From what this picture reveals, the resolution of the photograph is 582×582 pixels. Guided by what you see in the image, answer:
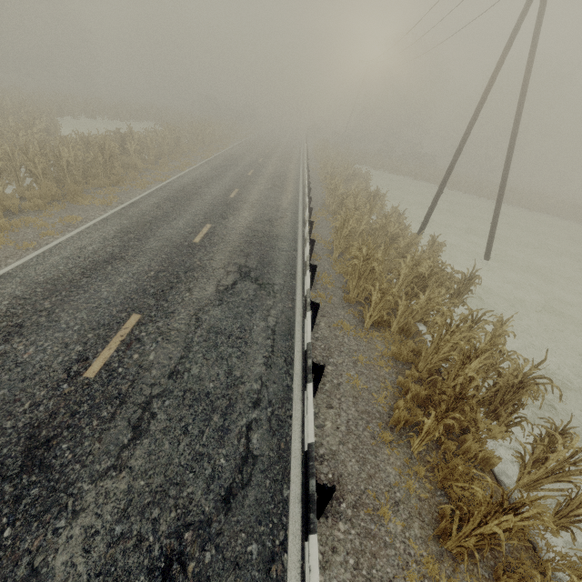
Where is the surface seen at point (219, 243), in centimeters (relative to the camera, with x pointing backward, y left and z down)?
(-1016, 249, -167)

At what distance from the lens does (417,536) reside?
412 centimetres

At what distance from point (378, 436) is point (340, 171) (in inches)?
862

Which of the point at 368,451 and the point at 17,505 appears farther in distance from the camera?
the point at 368,451

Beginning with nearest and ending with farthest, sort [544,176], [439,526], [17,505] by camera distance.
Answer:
[17,505]
[439,526]
[544,176]

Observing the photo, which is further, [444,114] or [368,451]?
[444,114]

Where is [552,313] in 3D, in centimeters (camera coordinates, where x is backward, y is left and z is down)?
(-1249, -1122, 96)

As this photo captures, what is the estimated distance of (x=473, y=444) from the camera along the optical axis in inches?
205

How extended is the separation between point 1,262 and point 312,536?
949 cm

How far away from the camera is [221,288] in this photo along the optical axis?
25.8ft

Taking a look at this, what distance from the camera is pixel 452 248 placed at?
1759 centimetres

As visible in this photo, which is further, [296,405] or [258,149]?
[258,149]

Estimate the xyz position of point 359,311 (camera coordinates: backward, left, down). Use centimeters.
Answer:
(-869, -205, 61)

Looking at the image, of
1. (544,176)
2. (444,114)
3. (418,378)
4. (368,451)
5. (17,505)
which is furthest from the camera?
(444,114)

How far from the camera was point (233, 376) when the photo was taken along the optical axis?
557cm

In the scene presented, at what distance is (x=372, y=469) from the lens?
4.79 m

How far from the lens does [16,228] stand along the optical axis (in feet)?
29.8

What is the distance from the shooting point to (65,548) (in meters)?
3.17

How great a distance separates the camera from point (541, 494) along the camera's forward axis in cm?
550
